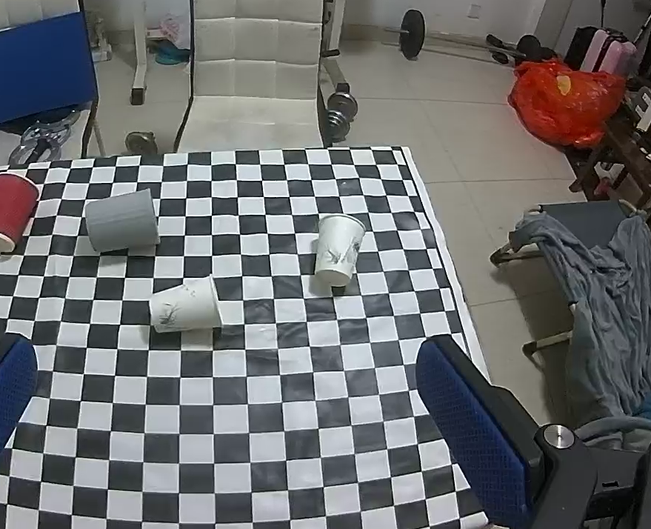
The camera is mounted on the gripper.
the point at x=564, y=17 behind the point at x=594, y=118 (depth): 1.8 ft
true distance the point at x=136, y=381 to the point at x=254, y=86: 3.6 ft
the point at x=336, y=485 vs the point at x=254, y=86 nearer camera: the point at x=336, y=485
